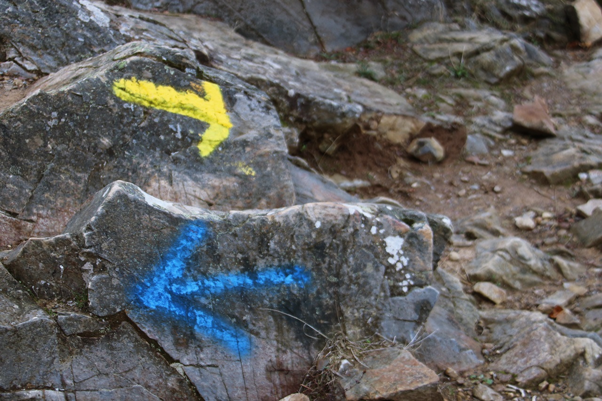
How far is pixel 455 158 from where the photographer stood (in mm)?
5637

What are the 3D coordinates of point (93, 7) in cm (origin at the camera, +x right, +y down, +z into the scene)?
(-165, -153, 411)

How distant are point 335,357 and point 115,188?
1.22 metres

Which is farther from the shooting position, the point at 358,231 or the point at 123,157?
the point at 123,157

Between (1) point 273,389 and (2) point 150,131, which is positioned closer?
(1) point 273,389

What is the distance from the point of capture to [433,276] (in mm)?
3523

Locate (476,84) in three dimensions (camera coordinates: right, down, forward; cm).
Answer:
(217, -144, 643)

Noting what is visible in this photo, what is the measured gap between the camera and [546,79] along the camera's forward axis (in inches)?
265

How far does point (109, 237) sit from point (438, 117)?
4.50 m

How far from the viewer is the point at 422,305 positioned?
2531 mm

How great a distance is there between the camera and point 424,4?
717cm

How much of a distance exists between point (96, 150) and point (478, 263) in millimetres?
2837

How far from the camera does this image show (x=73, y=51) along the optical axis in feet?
12.4

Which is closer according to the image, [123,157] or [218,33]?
[123,157]

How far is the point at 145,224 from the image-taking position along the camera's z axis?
2.21 m

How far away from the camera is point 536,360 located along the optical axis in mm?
2766

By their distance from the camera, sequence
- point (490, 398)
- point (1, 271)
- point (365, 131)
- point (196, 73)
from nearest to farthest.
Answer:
point (1, 271)
point (490, 398)
point (196, 73)
point (365, 131)

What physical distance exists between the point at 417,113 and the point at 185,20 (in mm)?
2717

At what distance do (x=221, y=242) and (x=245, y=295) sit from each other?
26 centimetres

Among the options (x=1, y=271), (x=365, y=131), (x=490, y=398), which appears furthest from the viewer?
(x=365, y=131)

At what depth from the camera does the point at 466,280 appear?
3.90 m

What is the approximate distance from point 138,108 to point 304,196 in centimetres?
123

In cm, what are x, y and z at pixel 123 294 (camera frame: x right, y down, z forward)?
(-74, 40, 218)
